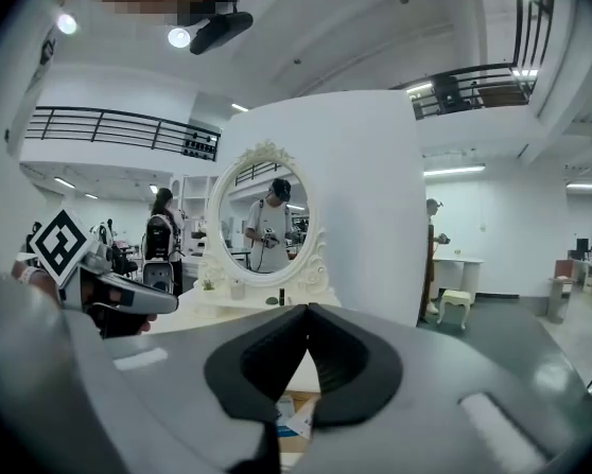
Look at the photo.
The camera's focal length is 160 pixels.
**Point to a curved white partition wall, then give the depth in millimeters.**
column 366, row 197, 837 millimetres

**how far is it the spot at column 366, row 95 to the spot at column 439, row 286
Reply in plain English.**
Going straight from the spot at column 366, row 95 to the spot at column 439, row 286 covers 2777 millimetres.

